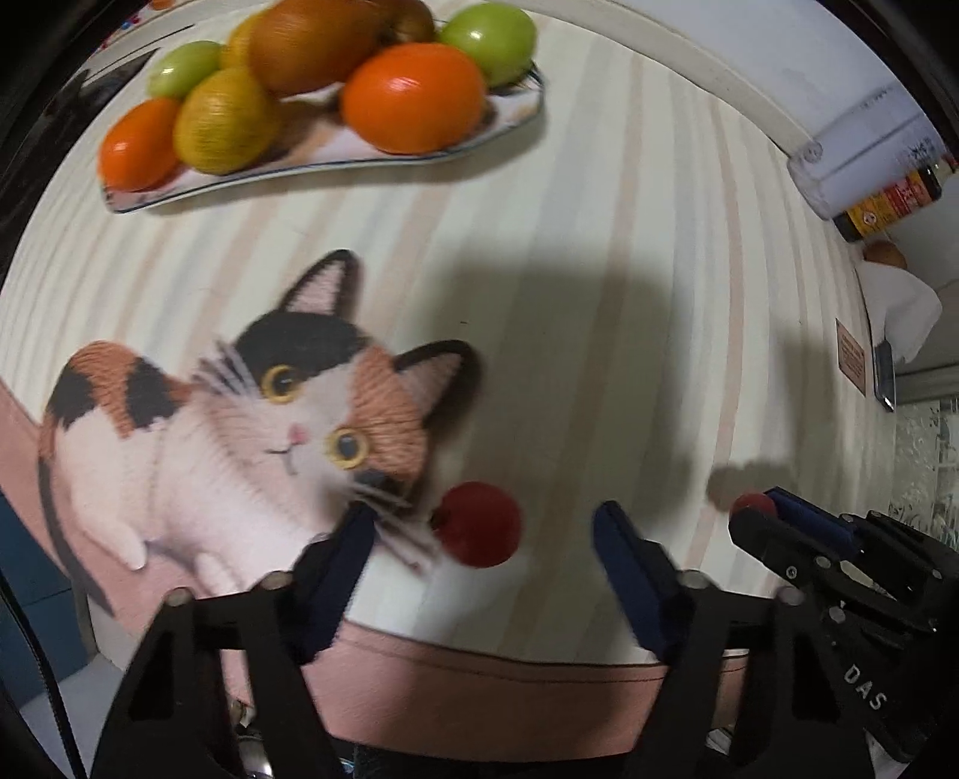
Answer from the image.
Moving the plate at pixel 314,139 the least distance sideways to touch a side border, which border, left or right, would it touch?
left
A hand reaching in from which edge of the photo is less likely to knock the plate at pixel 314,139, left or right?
right
